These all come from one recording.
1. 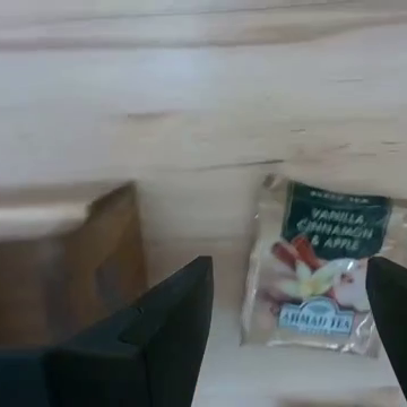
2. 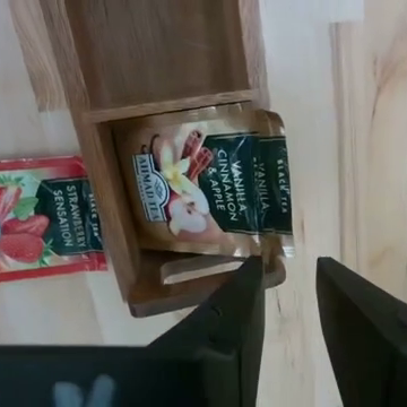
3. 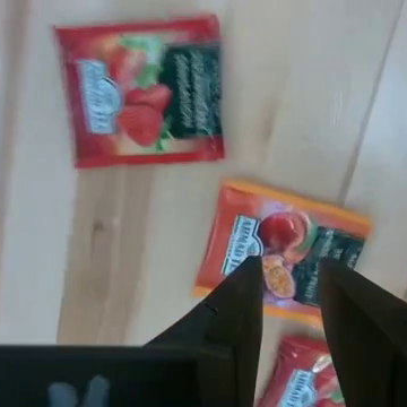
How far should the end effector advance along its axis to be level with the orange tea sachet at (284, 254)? 2.7 inches.
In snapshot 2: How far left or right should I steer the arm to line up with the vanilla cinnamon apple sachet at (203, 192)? Left 1.3 inches.
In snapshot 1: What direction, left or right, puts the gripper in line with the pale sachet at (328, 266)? Right.
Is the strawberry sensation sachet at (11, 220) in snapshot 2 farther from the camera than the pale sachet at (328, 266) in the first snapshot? Yes.
